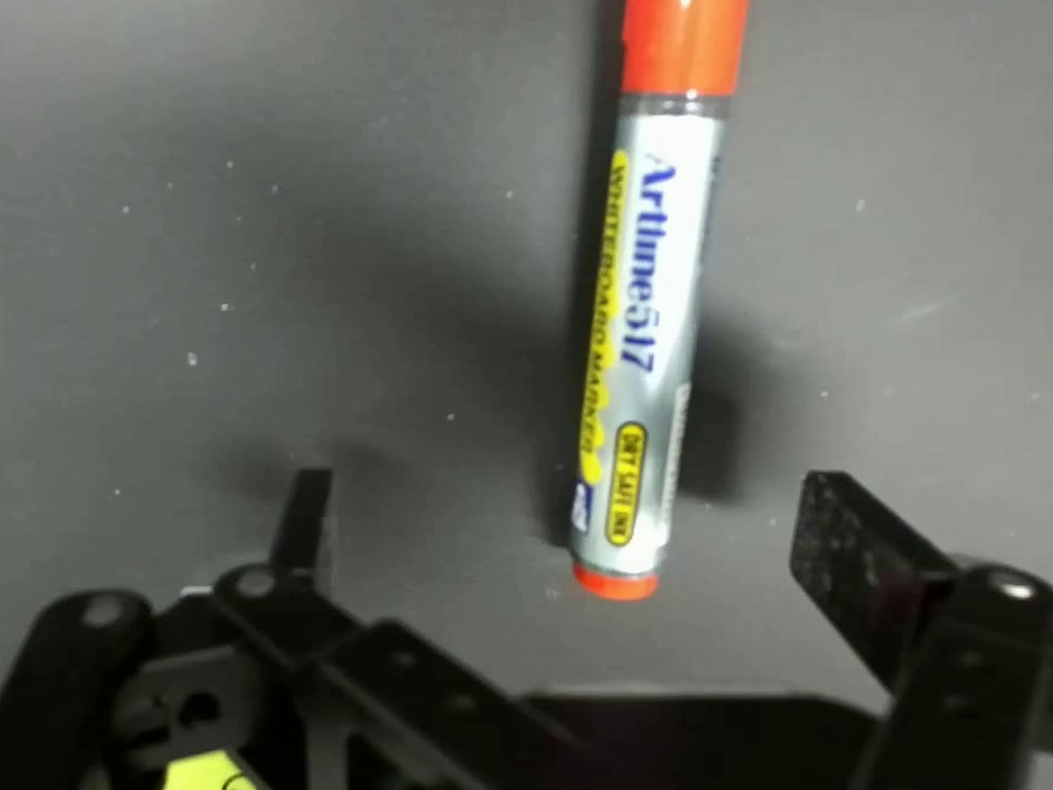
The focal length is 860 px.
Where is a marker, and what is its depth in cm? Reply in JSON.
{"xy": [647, 387], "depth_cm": 15.2}
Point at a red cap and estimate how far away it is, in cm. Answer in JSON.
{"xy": [689, 63], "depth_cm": 13.6}
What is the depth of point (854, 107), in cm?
15.8
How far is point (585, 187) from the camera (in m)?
0.162
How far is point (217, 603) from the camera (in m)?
0.111
